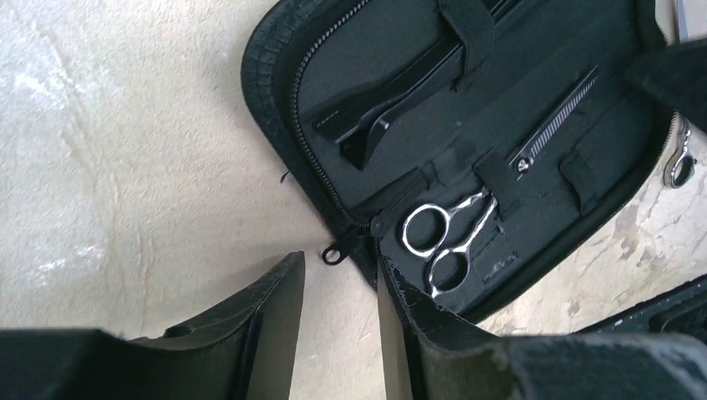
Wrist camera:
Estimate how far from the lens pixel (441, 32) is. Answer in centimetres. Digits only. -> 15.4
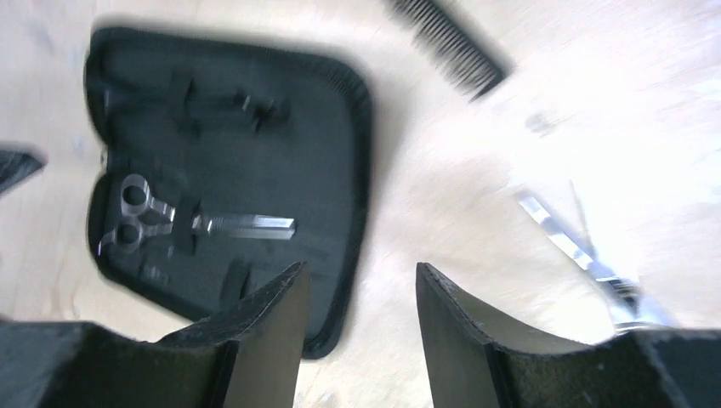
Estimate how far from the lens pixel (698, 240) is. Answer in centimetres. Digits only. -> 17.8
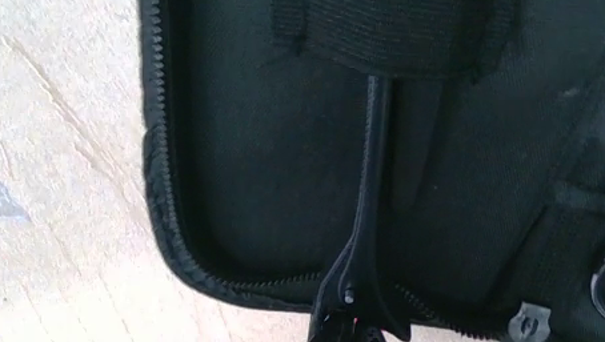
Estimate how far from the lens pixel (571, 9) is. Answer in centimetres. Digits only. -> 10.9
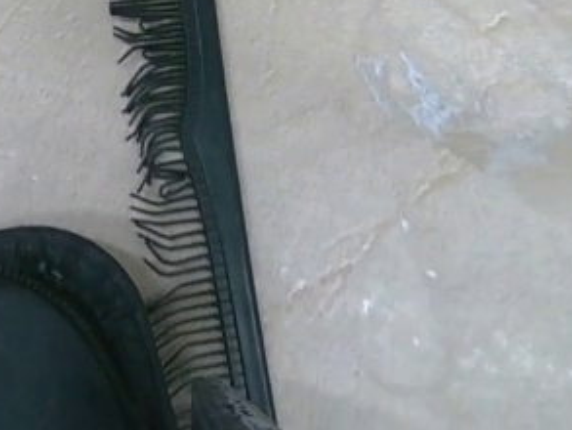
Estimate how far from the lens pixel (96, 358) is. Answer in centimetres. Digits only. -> 17.6
